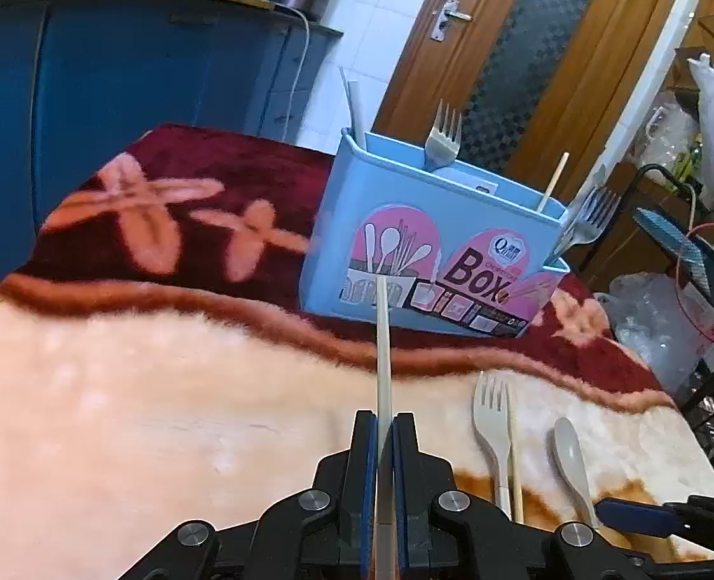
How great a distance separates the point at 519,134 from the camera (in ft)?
4.352

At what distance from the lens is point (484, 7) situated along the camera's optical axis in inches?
42.65

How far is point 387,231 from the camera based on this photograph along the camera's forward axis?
21.9 cm

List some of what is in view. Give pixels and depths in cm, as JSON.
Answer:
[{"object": "pale chopstick", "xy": [383, 344], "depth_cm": 15.1}, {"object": "blue utensil box", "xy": [461, 242], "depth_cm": 22.8}, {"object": "wooden door", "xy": [531, 32], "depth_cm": 110.4}]

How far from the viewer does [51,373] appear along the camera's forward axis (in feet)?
0.473

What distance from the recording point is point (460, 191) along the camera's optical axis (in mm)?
208

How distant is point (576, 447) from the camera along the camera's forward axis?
207mm

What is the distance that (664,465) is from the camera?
223mm

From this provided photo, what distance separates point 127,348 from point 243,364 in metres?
0.062

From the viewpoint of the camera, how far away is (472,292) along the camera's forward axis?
256 mm

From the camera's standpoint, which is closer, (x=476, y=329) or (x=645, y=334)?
(x=476, y=329)

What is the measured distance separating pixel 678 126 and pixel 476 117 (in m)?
0.748

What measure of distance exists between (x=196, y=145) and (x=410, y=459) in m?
0.418

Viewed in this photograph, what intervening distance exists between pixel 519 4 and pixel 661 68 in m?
0.600

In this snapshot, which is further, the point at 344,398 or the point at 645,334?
the point at 645,334

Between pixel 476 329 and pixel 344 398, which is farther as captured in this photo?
pixel 476 329

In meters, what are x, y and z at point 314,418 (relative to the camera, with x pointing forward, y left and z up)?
(0.180, 0.021, -0.061)

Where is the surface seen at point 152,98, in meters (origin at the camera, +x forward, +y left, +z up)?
(0.660, 0.424, 0.397)
